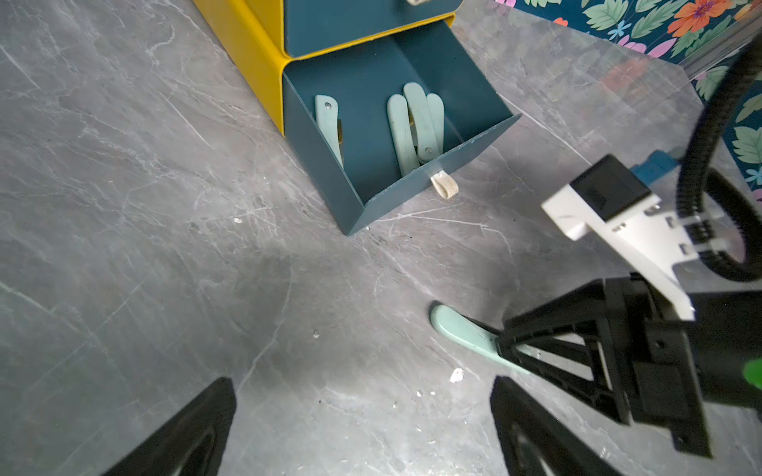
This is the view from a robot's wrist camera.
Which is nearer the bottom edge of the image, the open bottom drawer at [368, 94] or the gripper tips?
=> the gripper tips
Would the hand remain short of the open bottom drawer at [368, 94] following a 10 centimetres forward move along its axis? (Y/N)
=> Y
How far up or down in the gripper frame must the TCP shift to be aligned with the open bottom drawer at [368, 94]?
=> 9.0 centimetres up
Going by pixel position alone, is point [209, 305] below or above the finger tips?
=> above
